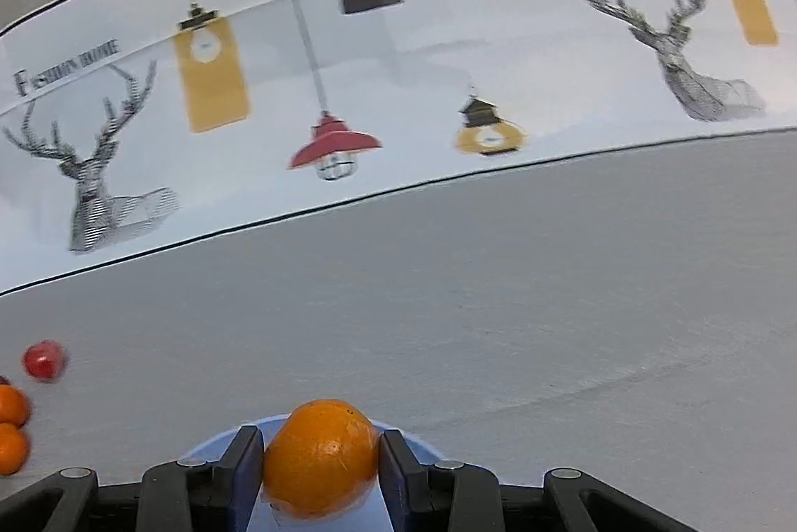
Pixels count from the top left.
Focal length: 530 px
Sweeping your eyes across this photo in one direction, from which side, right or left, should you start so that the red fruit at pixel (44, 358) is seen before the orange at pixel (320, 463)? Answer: left
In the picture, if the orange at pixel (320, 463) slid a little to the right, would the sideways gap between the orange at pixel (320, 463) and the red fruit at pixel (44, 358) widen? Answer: yes
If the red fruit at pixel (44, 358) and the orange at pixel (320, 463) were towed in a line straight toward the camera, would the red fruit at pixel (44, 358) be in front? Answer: no
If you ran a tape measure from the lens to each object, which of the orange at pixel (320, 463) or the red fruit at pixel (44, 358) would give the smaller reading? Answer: the orange
